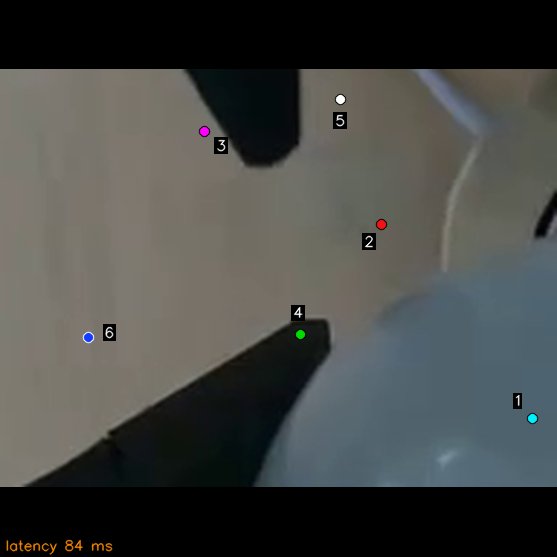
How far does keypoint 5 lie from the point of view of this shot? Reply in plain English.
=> Keypoint 5 lies at roughly 8.5 inches from the camera.
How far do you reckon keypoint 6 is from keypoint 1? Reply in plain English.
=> Measured point to point, keypoint 6 and keypoint 1 are 7.2 inches apart.
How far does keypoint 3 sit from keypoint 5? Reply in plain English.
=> The distance from keypoint 5 to keypoint 3 is 1.4 inches.
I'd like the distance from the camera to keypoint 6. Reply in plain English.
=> The photo places keypoint 6 at a depth of 9.5 inches.
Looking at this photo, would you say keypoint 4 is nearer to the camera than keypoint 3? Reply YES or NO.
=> YES
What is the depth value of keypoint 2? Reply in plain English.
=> From the viewpoint of this photo, keypoint 2 is 8.3 inches away.
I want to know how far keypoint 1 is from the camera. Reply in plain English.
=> Keypoint 1 appears at a camera distance of 2.7 inches.
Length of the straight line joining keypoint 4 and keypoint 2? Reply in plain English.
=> The actual distance between keypoint 4 and keypoint 2 is close to 4.4 inches.
